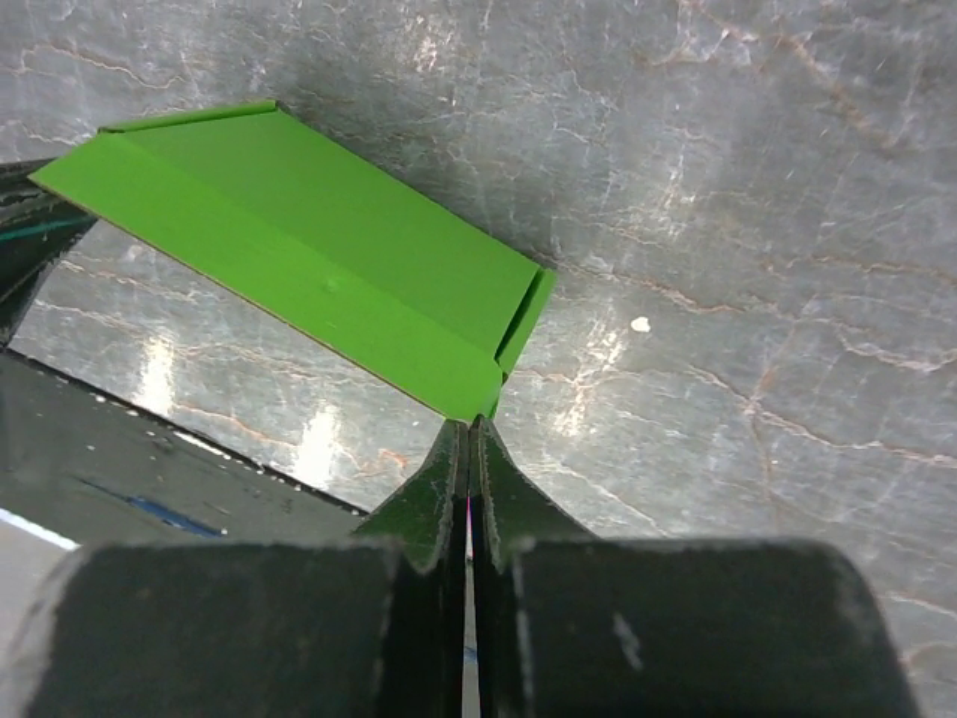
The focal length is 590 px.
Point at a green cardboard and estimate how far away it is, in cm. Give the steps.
Pixel: (250, 198)
Edge pixels: (123, 124), (519, 350)
Apparent size = sqrt((519 - 123)^2 + (350 - 124)^2) = 456 px
Physical size: about 12.5 cm
Depth = focal length * physical size / apparent size = 590 * 12.5 / 456 = 16.2 cm
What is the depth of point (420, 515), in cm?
8.6
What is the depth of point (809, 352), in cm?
21.9
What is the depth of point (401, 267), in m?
0.168
